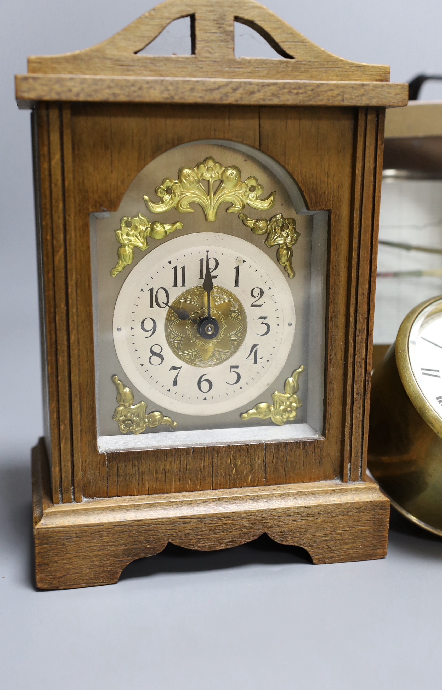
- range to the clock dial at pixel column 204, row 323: 62.6 cm
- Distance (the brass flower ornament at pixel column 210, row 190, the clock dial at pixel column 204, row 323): 7.2 cm
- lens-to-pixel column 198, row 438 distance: 63.8 cm
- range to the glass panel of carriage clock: 62.8 cm
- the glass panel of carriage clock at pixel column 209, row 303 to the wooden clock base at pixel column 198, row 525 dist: 12.0 cm
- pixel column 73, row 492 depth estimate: 61.9 cm
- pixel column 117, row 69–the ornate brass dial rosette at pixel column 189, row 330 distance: 14.5 cm
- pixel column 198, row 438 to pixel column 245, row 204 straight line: 13.2 cm
